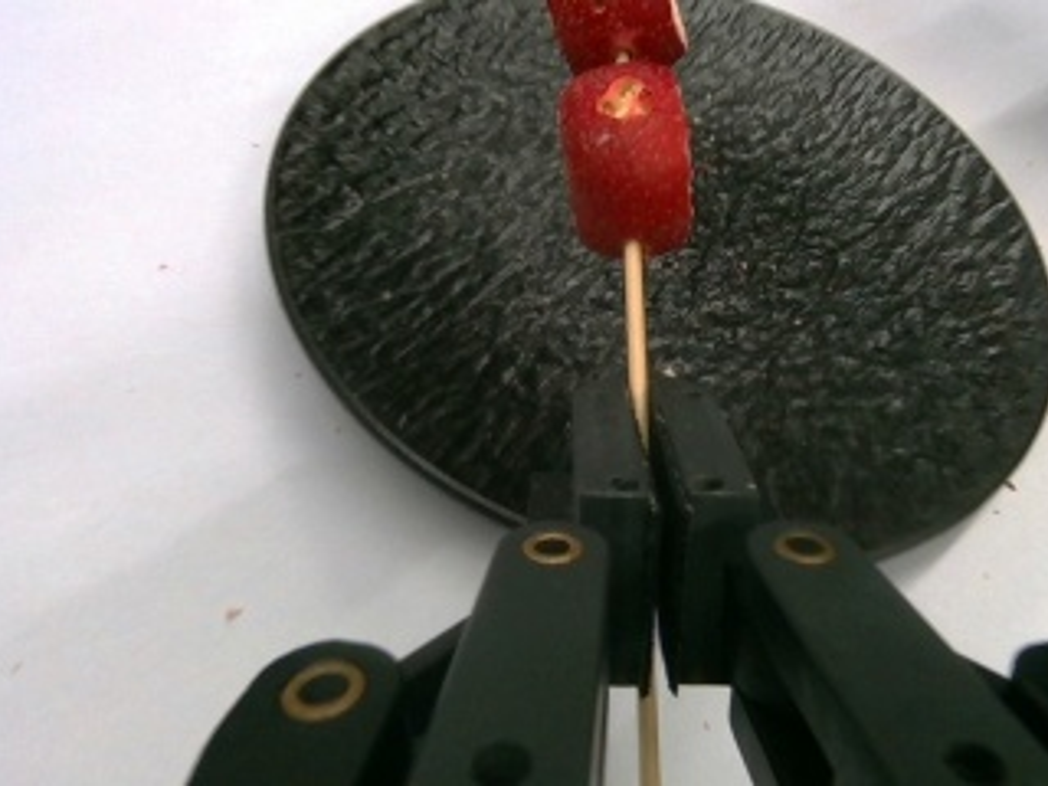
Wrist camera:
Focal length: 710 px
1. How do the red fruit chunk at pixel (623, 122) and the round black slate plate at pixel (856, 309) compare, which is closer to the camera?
The red fruit chunk is nearer the lens.
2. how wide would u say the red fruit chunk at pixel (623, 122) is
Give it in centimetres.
I'd say 1.8 cm.
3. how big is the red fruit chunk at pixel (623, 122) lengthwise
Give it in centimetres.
Roughly 2.5 cm.
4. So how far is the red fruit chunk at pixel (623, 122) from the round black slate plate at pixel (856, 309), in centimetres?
They're about 12.0 cm apart.
